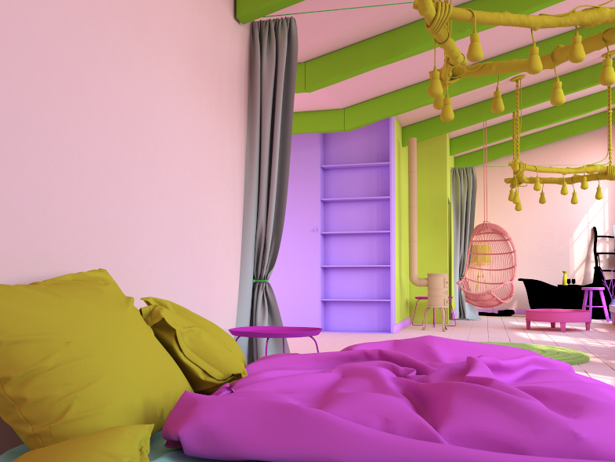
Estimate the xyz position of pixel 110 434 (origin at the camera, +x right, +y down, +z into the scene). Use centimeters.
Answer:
(-54, 55, 185)

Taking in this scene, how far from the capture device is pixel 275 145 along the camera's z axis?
5210mm

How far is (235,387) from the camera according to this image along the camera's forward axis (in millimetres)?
2556

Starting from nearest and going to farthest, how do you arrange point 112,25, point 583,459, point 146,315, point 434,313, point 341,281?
point 583,459 < point 146,315 < point 112,25 < point 341,281 < point 434,313

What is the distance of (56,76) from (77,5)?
0.40m

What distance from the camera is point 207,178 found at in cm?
452

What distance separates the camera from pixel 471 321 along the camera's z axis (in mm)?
12161

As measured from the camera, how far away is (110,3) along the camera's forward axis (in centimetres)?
337

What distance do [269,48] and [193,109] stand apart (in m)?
1.29

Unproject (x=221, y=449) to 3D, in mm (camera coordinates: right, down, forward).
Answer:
(-253, 641, 2006)

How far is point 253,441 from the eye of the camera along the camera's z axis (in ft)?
6.53

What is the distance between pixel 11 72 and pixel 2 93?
0.11 meters

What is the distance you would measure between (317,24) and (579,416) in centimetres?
490

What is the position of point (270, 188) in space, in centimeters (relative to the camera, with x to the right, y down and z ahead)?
(-28, -32, 521)

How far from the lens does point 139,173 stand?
3.61m

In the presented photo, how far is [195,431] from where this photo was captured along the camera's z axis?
6.64ft

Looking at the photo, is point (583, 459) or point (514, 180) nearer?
point (583, 459)

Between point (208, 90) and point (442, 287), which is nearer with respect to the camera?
point (208, 90)

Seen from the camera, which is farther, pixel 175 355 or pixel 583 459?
pixel 175 355

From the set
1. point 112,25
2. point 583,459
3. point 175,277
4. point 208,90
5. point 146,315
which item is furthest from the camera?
point 208,90

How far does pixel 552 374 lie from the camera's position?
2830 millimetres

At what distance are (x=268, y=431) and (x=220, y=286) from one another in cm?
275

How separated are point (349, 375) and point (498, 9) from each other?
499 cm
